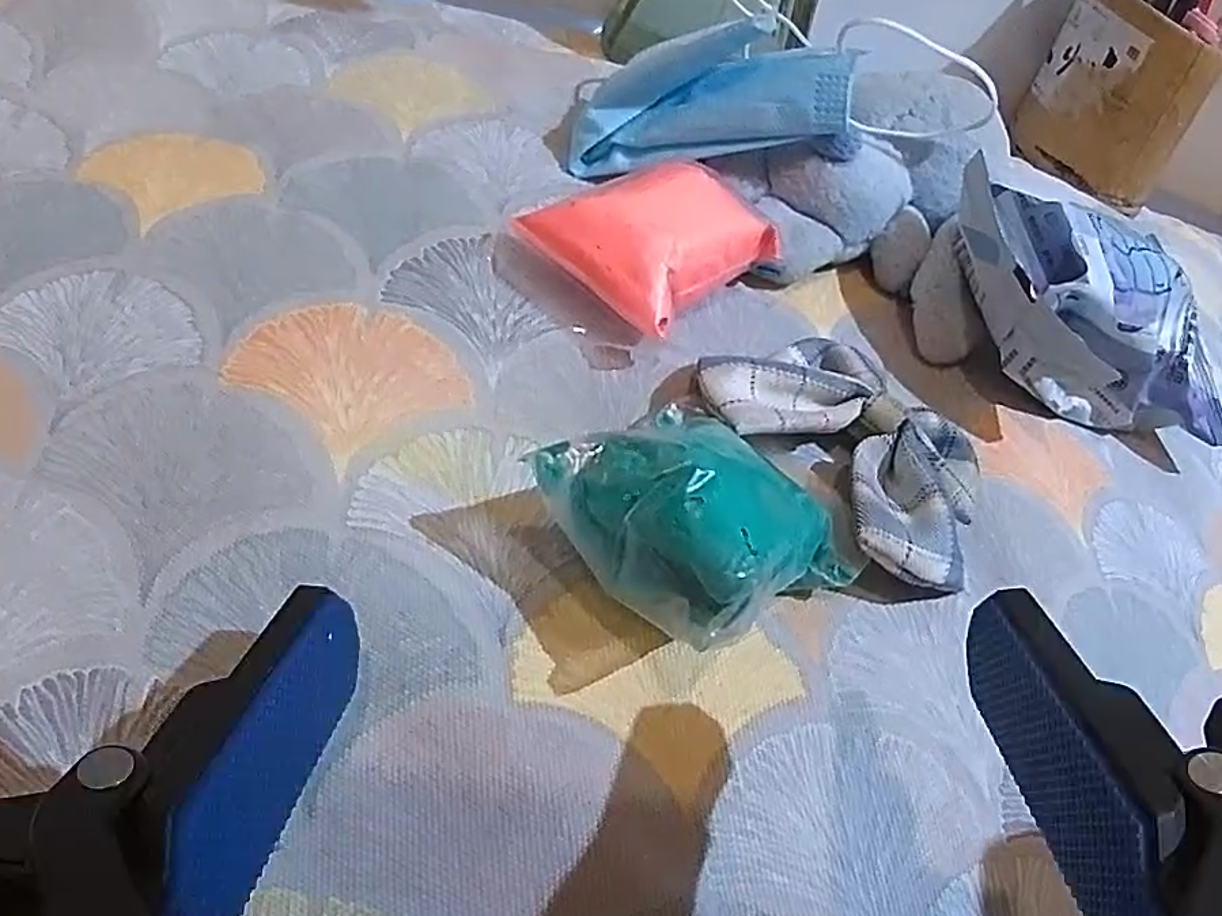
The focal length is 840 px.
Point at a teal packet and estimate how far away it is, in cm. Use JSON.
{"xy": [689, 533], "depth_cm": 13.1}
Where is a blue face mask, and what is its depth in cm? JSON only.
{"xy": [707, 106], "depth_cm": 24.9}
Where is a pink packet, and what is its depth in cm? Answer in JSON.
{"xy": [640, 245], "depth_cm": 20.8}
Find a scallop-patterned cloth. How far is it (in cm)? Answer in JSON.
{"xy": [118, 328], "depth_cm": 16.1}
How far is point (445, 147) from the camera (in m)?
0.249
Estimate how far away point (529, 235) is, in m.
0.218
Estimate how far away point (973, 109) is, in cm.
27.9
